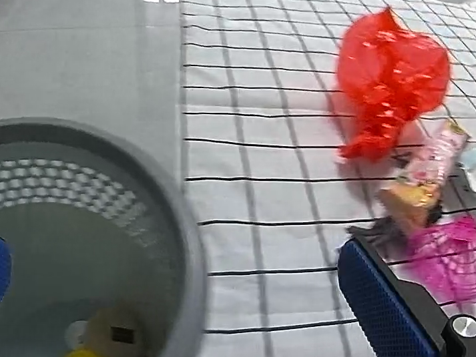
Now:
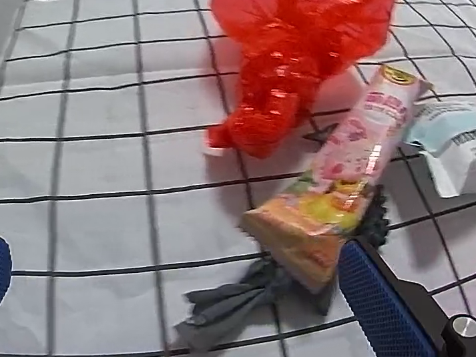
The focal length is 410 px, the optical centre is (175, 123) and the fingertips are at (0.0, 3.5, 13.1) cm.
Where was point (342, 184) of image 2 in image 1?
[426, 182]
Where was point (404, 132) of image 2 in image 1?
[454, 159]
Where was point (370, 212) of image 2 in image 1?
[438, 200]
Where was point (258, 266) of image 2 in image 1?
[379, 222]
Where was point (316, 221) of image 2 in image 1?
[415, 199]
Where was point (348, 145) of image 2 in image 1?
[428, 162]
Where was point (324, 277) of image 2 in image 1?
[417, 231]
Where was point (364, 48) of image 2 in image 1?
[429, 106]
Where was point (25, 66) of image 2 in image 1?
[201, 93]
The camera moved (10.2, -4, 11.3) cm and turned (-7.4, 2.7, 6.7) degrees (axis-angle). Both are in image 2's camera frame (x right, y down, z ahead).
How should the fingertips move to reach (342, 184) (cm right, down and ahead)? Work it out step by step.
In image 1: (426, 182)
Lens distortion: noticeable, but triangulation still works here
Without the rotation = (426, 182) rotated by (7.4, -2.7, -6.7) degrees = (401, 100)
Parallax in y = 100 - 184 = -84 px
Pixels from centre = 100 - 123 = -23 px
Depth = (focal length * move down - pixels from centre * move ahead) / parallax = (410 * (-4) - (-23) * 11.3) / (-84) = (-1640 - (-259.9)) / (-84) = -1380.1 / (-84) = 16.4 cm
Right of the camera ~ 7.1 cm
Down from the camera ~ 2.6 cm
From the fingertips = (right, down, depth) - fingertips = (7.1, 2.6, 16.4) - (0.0, 3.5, 13.1) = (7.1, -0.9, 3.3) cm
Between the fingers? no
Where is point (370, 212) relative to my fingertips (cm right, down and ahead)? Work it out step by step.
In image 1: (438, 200)
Lens distortion: noticeable, but triangulation still works here
Without the rotation = (438, 200) rotated by (7.4, -2.7, -6.7) degrees = (413, 116)
Parallax in y = 116 - 212 = -96 px
Pixels from centre = 116 - 123 = -7 px
Depth = (focal length * move down - pixels from centre * move ahead) / parallax = (410 * (-4) - (-7) * 11.3) / (-96) = (-1640 - (-79.1)) / (-96) = -1560.9 / (-96) = 16.3 cm
Right of the camera ~ 8.6 cm
Down from the camera ~ 3.9 cm
From the fingertips = (right, down, depth) - fingertips = (8.6, 3.9, 16.3) - (0.0, 3.5, 13.1) = (8.6, 0.4, 3.2) cm
Between the fingers? no
